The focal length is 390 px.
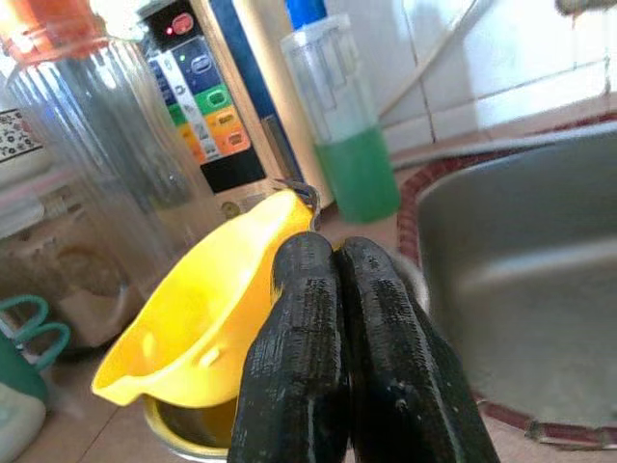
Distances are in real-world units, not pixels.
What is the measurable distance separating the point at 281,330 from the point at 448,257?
1.220 feet

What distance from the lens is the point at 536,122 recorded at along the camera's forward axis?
0.418 metres

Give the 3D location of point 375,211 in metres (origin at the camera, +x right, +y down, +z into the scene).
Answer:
(0.056, -0.018, 0.347)

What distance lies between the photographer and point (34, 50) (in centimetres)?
24.4

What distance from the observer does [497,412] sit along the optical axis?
0.158 metres

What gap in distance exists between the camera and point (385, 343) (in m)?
0.061

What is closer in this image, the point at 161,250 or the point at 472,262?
the point at 161,250

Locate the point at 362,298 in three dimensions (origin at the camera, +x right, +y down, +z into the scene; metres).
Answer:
(0.009, 0.012, 0.071)

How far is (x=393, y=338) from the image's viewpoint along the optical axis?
0.062m

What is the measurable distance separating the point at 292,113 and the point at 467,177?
0.197 meters

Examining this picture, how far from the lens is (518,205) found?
40.6 cm

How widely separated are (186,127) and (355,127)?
0.155 metres

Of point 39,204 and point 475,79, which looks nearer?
point 39,204

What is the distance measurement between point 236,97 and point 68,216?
16.1 cm

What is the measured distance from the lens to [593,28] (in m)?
0.400

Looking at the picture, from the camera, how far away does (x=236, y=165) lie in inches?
14.07

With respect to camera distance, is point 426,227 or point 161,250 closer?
point 161,250

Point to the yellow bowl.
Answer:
[202, 328]
